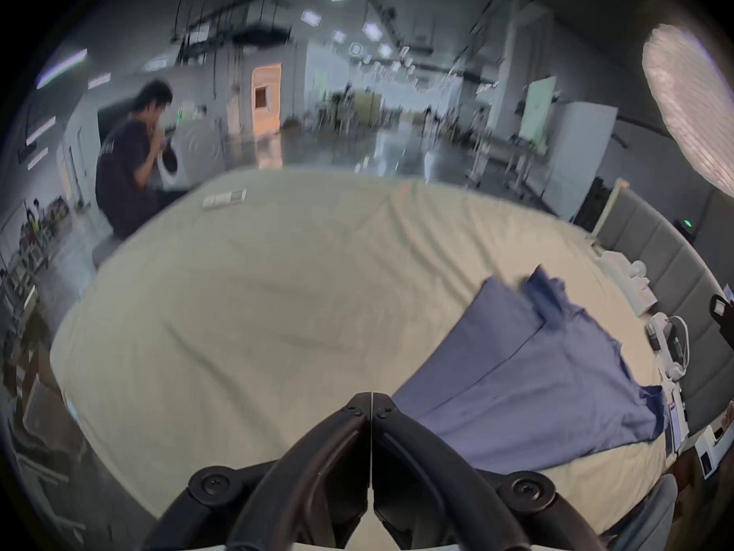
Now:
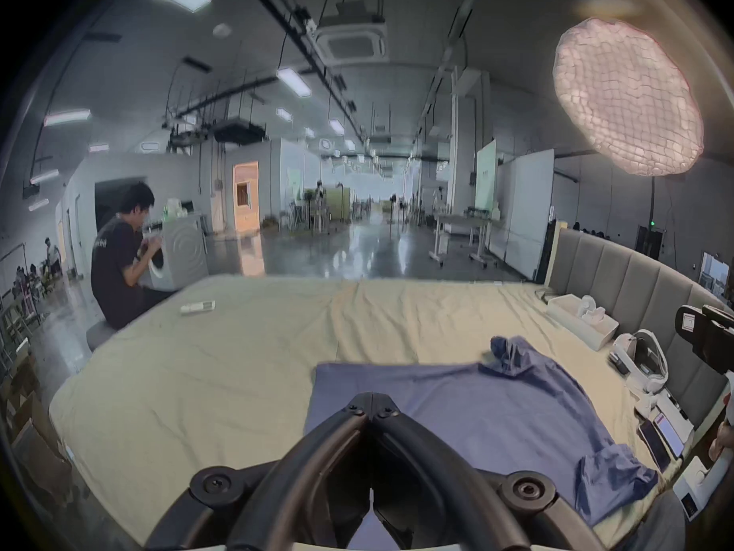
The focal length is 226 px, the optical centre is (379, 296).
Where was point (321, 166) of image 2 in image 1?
[350, 70]
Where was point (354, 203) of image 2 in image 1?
[383, 110]
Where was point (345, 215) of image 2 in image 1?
[373, 121]
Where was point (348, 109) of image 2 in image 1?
[386, 15]
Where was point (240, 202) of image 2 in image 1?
[258, 106]
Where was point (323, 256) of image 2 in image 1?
[348, 159]
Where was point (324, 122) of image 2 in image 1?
[359, 26]
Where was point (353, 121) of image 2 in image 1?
[392, 27]
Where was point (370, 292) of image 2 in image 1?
[431, 193]
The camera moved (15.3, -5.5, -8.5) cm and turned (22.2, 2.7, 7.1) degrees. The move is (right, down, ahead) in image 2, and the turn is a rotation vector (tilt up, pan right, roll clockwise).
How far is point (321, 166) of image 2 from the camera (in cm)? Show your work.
In image 1: (350, 70)
Lens distortion: too large to triangulate
Depth by eye ≈ 639.2 cm
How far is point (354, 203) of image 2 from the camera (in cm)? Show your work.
In image 1: (383, 110)
Lens distortion: too large to triangulate
Depth by eye ≈ 652.3 cm
